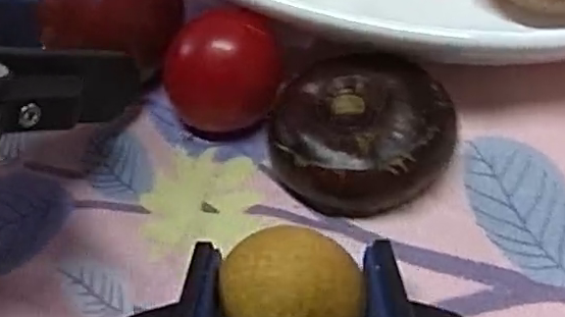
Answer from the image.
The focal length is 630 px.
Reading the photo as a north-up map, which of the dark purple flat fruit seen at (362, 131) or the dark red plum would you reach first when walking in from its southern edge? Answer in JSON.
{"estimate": "the dark purple flat fruit"}
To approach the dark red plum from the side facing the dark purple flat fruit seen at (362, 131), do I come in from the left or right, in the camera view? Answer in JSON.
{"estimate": "right"}
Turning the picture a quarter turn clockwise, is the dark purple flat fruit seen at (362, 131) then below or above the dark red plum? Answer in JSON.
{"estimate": "below"}
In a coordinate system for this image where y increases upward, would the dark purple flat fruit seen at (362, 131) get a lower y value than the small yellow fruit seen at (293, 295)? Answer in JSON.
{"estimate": "no"}
